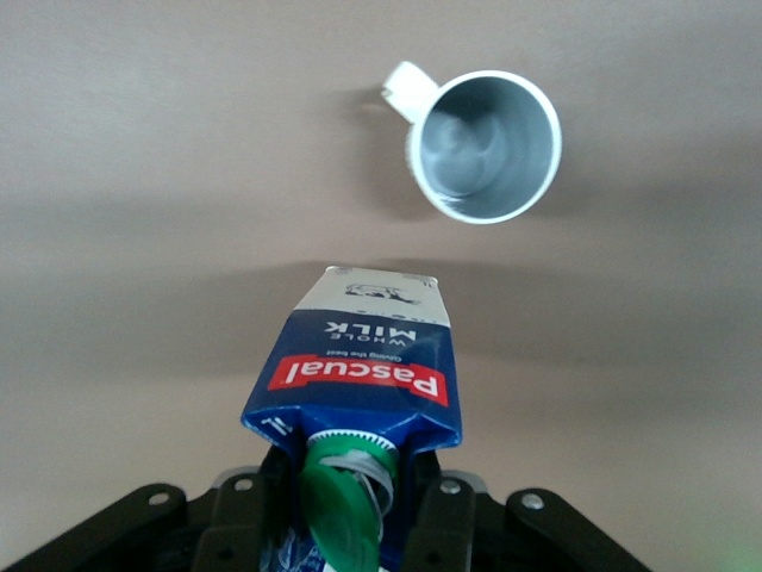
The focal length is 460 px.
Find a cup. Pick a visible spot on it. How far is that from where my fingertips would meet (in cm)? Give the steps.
Where the fingertips would meet: pixel (355, 465), depth ≈ 16.4 cm
Cup: pixel (485, 130), depth ≈ 33.7 cm
Ahead = object depth − fingertip depth = 33.7 − 16.4 = 17.3 cm
Right of the fingertips ≈ 8.4 cm
Down from the fingertips ≈ -18.0 cm
Distance = √(ahead² + right² + down²) = √(17.3² + 8.4² + (-18.0)²) = 26.3 cm
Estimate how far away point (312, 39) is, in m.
0.321
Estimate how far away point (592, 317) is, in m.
0.390
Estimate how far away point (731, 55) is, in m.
0.329
